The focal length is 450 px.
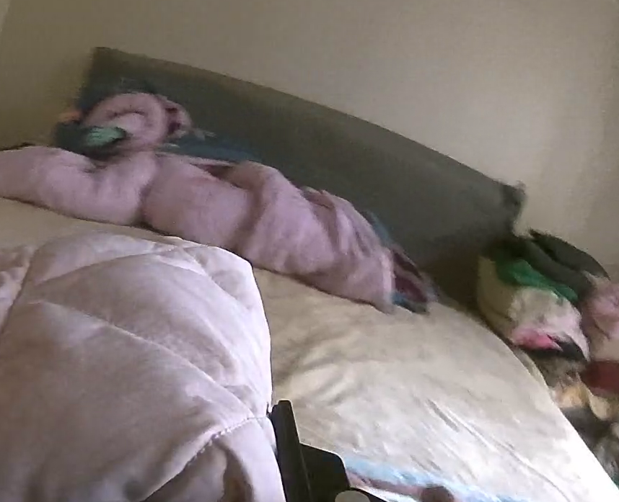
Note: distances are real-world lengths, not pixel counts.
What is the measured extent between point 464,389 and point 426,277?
1.04 metres

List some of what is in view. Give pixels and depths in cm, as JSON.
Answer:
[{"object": "grey headboard", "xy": [350, 147], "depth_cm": 198.8}]

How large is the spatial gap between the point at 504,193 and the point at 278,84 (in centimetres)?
123.1

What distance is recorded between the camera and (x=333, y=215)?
1365 mm

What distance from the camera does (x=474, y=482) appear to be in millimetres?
621

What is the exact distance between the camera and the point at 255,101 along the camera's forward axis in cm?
195.8

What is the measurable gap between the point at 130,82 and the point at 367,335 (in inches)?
47.39

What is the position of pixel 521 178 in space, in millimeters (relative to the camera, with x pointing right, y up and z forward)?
(1161, 420, 2211)

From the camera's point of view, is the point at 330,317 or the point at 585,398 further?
the point at 585,398

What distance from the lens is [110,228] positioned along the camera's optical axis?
1.21 m

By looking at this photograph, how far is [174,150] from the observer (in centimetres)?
145.3

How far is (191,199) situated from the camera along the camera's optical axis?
1.30 metres

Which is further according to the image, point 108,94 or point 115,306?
point 108,94

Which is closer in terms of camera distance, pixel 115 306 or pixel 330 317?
pixel 115 306

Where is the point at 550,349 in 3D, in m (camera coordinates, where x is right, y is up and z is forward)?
(0.973, -0.352, 1.554)

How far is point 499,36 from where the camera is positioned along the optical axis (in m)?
2.09

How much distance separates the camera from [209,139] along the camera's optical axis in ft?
5.36

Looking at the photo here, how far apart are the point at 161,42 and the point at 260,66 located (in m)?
0.52
